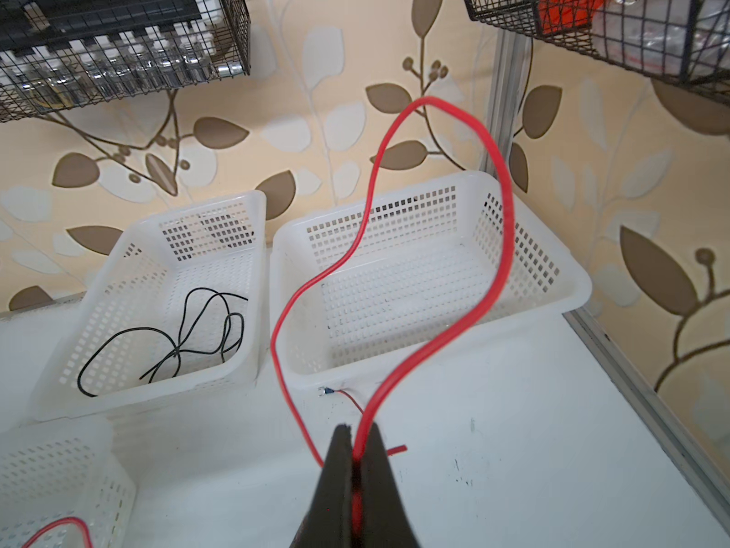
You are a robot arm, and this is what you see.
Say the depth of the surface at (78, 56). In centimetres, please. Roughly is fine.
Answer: The surface at (78, 56) has a depth from the camera of 27 cm.
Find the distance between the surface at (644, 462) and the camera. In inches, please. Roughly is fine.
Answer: The camera sees the surface at (644, 462) at a depth of 12 in.
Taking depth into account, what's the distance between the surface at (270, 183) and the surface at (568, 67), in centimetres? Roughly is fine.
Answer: The 3D distance between the surface at (270, 183) and the surface at (568, 67) comes to 48 cm.
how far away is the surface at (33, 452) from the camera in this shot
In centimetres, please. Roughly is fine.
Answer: The surface at (33, 452) has a depth from the camera of 32 cm.
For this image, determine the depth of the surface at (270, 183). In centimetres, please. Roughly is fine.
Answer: The surface at (270, 183) is at a depth of 56 cm.
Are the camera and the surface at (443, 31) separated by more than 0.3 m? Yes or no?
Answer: Yes.
